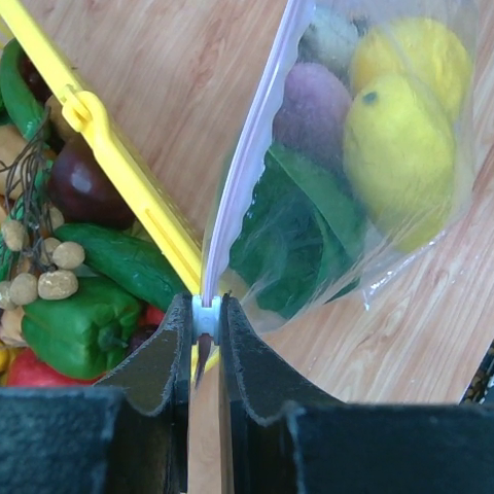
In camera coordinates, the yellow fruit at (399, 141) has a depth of 9in.
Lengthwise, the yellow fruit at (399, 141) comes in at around 4in.
